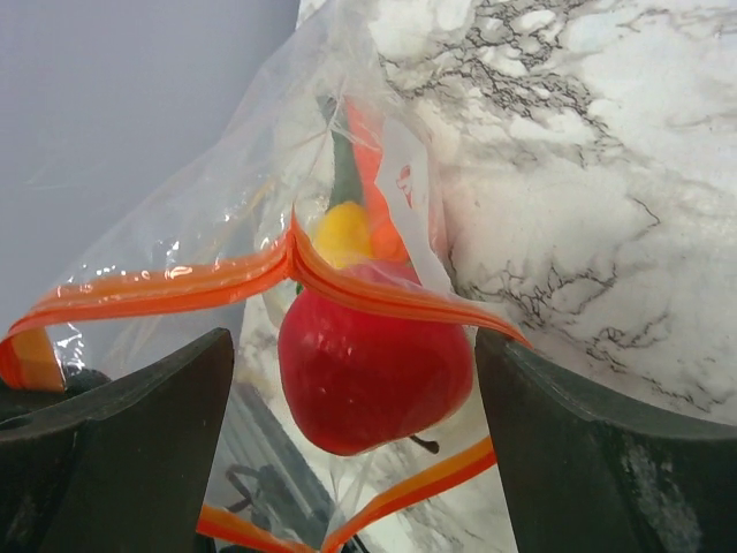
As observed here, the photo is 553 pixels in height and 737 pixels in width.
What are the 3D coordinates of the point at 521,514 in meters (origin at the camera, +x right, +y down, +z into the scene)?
(0.035, 0.056, 0.106)

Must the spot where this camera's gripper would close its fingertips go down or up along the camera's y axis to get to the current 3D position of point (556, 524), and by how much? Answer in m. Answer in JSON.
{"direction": "down", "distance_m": 0.027}

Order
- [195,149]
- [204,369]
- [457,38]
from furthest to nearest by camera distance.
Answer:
[195,149] → [457,38] → [204,369]

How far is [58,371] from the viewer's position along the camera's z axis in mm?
123

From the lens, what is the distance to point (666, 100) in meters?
0.171

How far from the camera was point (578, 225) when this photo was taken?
0.198 m

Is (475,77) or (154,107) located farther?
(154,107)

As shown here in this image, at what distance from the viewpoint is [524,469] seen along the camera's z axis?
10.4 centimetres

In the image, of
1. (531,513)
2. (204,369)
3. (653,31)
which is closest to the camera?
(531,513)

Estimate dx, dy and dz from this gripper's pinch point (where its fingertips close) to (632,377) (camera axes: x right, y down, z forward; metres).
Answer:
(0.108, 0.019, 0.026)

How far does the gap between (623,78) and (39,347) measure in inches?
8.96

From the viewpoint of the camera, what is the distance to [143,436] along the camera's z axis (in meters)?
0.091

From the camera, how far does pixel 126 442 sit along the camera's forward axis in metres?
0.084

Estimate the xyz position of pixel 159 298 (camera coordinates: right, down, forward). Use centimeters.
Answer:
(-5.1, 0.5, 10.7)

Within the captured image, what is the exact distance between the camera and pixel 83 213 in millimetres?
459

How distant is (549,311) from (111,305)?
0.573 ft

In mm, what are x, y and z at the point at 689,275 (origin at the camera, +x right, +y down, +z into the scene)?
(115, -1, 161)

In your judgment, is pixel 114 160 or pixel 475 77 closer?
pixel 475 77

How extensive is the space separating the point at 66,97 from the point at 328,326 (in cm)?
43.7

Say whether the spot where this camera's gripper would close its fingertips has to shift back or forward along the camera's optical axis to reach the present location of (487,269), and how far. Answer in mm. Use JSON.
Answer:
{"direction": "forward", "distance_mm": 88}

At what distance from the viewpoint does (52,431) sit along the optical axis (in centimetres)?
6.8

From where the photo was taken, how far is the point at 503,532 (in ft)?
0.714

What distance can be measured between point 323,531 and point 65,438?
13.35 inches

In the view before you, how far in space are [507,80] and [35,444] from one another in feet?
0.804

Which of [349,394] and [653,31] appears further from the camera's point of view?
[653,31]

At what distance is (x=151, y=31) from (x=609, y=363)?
1.627ft

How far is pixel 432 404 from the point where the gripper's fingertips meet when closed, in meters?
0.035
